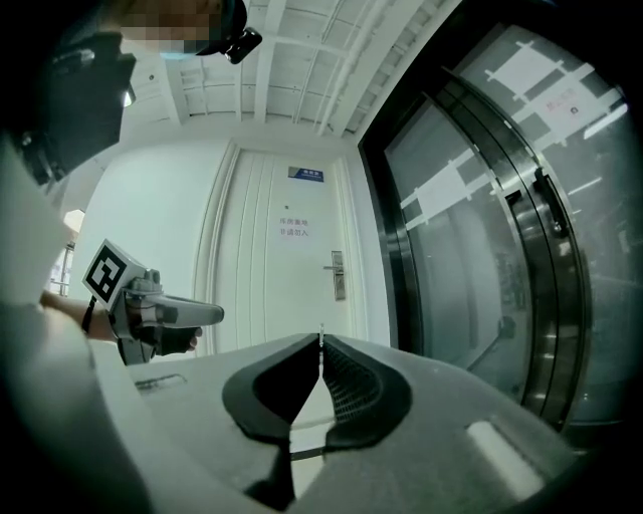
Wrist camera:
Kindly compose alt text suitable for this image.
Fisheye view past a black-fingered gripper toward a white door, with dark-framed glass doors on the right and a hand-held device on the left.

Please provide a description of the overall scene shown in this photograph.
The fisheye view shows an indoor space with white walls and a white ceiling, including a closed white door bearing a blue sign and a paper notice. Dark-framed glass doors with papers taped to them stand on the right, and a black-fingered gripper occupies the foreground. On the left, a person's hand holds a device fitted with a black-and-white square marker, and part of a head with its face pixelated appears at the top.

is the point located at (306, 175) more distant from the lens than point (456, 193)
yep

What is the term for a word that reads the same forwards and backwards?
A palindrome.

